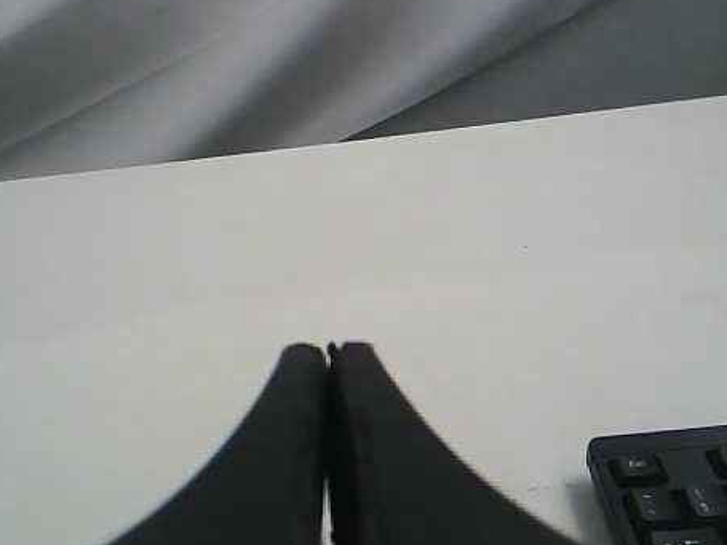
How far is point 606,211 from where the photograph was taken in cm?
52.1

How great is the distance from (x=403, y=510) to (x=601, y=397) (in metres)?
0.327

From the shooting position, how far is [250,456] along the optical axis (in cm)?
8.5

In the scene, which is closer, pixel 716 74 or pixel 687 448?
pixel 687 448

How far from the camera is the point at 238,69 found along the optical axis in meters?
0.980

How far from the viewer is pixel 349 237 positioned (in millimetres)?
536

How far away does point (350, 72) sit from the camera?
0.998 metres

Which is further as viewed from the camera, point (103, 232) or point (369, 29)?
point (369, 29)

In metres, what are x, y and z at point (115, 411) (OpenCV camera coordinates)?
(-0.130, 0.073, 0.412)

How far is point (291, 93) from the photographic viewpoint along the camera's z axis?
1006mm

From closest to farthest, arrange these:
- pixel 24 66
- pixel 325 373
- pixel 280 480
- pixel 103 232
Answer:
pixel 280 480 → pixel 325 373 → pixel 103 232 → pixel 24 66

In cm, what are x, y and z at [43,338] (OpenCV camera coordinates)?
(-19.6, 4.0, 47.8)

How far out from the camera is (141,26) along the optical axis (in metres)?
0.937

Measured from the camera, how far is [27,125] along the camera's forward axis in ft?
3.266

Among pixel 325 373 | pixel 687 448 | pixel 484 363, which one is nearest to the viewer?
pixel 325 373

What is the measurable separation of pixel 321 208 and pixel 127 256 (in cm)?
14.3

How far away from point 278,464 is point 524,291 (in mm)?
391

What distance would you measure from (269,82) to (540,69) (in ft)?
1.145

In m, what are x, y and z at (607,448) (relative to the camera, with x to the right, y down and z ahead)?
(0.095, 0.068, 0.322)

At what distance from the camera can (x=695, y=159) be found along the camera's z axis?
566 mm

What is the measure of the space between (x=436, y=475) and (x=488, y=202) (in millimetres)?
479

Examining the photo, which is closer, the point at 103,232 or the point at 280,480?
the point at 280,480

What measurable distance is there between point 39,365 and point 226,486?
1.369ft
